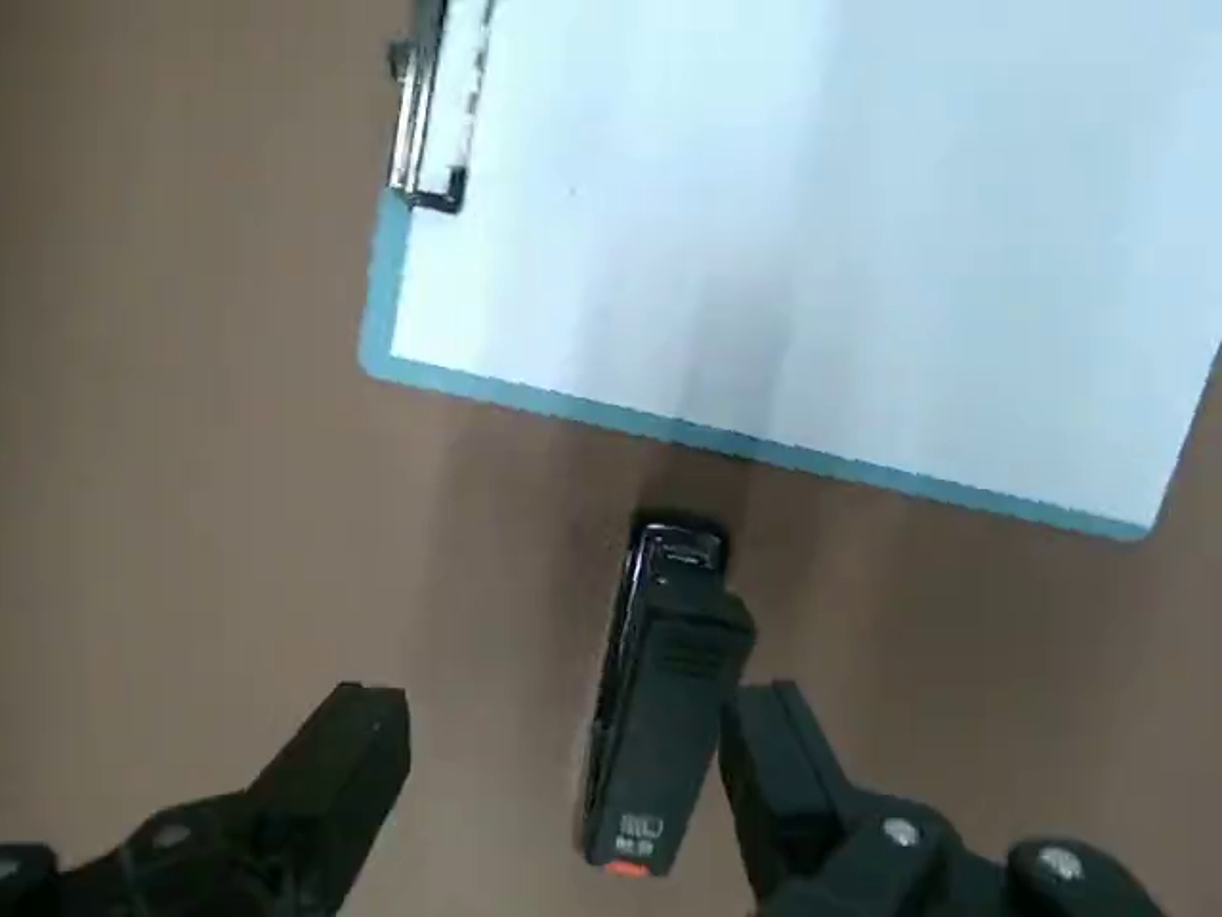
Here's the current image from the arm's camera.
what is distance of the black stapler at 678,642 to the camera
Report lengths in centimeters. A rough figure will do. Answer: approximately 20 centimeters
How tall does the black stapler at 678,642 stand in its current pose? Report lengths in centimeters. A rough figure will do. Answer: approximately 9 centimeters
